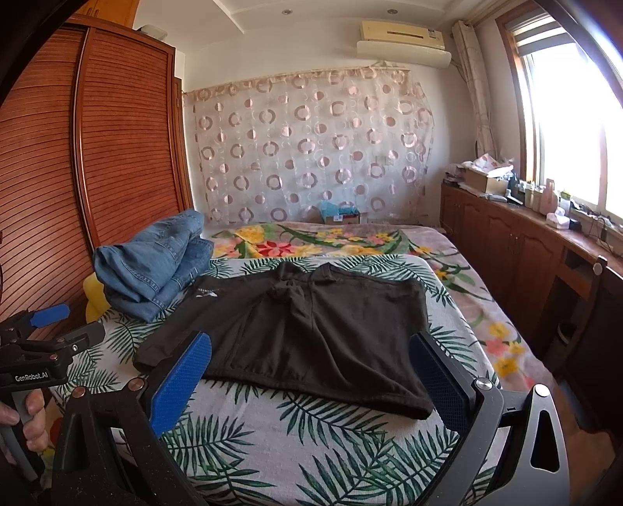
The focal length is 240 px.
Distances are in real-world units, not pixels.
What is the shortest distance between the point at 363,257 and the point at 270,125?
6.252 ft

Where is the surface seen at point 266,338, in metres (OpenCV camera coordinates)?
(-0.056, 0.092, 0.296)

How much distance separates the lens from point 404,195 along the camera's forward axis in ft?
6.502

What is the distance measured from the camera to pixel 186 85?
1.725m

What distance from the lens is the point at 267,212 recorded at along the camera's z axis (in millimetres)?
2230

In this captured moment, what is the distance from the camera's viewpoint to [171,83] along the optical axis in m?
0.981

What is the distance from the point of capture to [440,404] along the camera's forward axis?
0.072m

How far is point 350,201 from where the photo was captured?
209.6 centimetres

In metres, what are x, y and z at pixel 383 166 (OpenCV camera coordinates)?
(0.631, -0.863, 1.920)

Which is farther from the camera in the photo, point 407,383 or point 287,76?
point 287,76

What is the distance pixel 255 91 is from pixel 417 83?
1.468 metres

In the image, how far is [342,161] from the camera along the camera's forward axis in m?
1.968

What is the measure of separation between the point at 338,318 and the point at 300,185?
195.1 centimetres

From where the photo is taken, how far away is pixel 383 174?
76.79 inches

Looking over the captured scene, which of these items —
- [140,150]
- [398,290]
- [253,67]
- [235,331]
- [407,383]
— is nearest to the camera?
[407,383]

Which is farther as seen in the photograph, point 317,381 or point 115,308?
point 115,308

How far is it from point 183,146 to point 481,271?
275.1cm

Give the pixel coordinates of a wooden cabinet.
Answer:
[526, 248]
